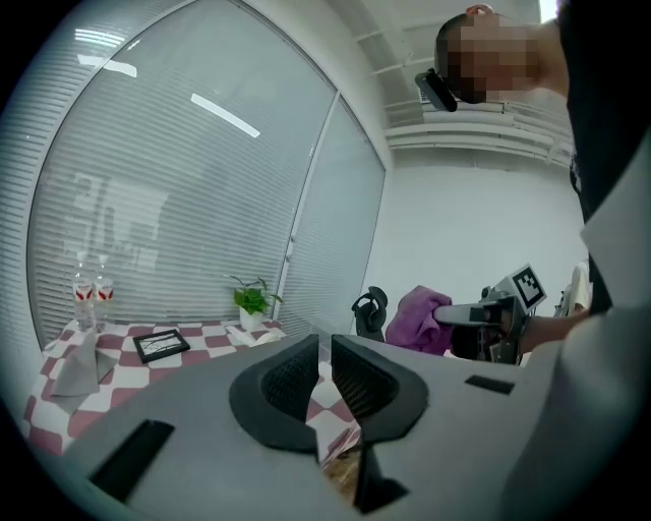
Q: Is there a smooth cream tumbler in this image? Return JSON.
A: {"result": false}
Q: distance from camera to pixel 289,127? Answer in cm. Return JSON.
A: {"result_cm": 66.7}
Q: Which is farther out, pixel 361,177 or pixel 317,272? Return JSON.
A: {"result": "pixel 361,177"}
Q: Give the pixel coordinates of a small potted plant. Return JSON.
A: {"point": [251, 302]}
